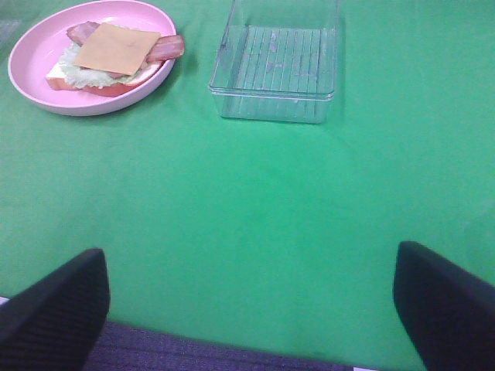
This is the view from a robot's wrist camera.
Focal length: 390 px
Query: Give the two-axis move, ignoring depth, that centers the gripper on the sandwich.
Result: Shift 0.148 m left and 0.035 m up.
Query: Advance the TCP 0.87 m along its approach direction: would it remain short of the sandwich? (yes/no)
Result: no
